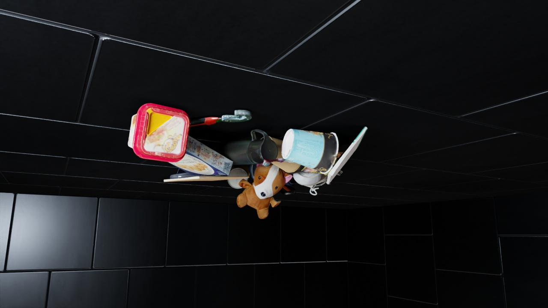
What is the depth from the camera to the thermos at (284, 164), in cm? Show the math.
Opposite edges: (270, 137), (298, 171)
Actual size parallel to the image plane ≈ 12.6 cm
Size in pixels = √((298 - 270)² + (171 - 137)²) = 44 px
Focal length ≈ 390 px
Distance = focal length × actual size / size in pixels = 390 × 12.6 / 44 = 111.7 cm
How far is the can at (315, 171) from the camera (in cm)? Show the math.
Opposite edges: (301, 170), (338, 155)
Actual size parallel to the image plane ≈ 11.6 cm
Size in pixels = √((338 - 301)² + (170 - 155)²) = 40 px
Distance = focal length × actual size / size in pixels = 390 × 11.6 / 40 = 113.1 cm
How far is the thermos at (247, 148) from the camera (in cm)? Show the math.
Opposite edges: (223, 154), (277, 145)
Actual size parallel to the image plane ≈ 14.7 cm
Size in pixels = √((277 - 223)² + (154 - 145)²) = 55 px
Distance = focal length × actual size / size in pixels = 390 × 14.7 / 55 = 104.2 cm
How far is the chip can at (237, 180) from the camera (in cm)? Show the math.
Opposite edges: (243, 169), (230, 186)
Actual size parallel to the image plane ≈ 7.7 cm
Size in pixels = √((243 - 230)² + (186 - 169)²) = 21 px
Distance = focal length × actual size / size in pixels = 390 × 7.7 / 21 = 143.0 cm
